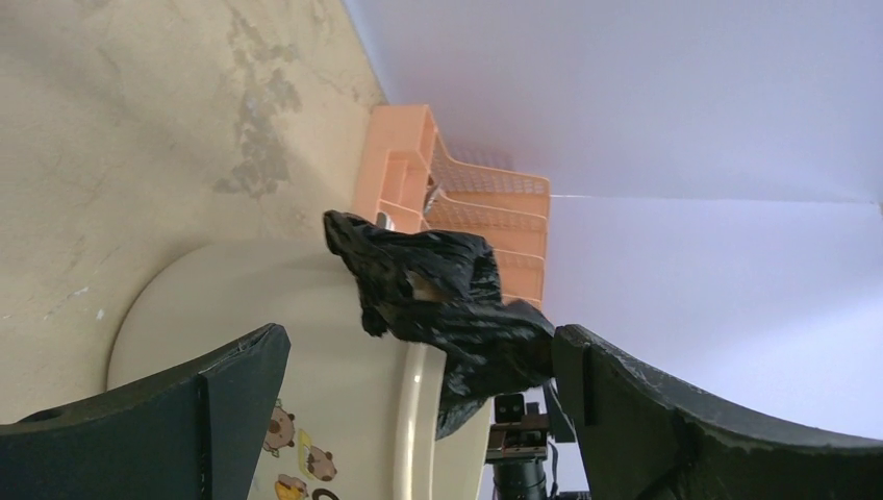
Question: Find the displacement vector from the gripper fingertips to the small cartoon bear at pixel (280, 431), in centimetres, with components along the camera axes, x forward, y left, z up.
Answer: (11.0, 9.0, -7.8)

